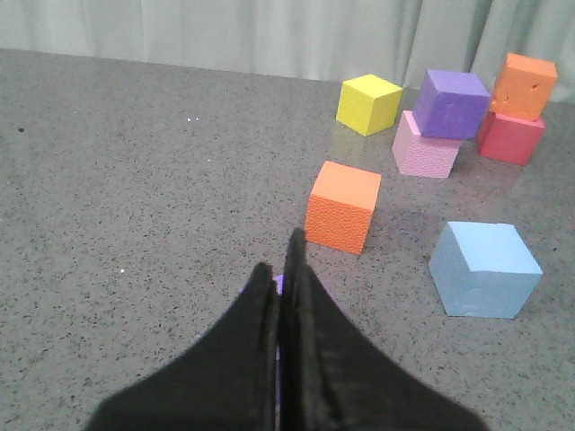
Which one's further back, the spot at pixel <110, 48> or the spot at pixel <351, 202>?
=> The spot at pixel <110, 48>
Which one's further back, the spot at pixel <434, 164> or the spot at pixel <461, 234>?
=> The spot at pixel <434, 164>
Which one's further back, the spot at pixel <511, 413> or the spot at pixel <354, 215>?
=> The spot at pixel <354, 215>
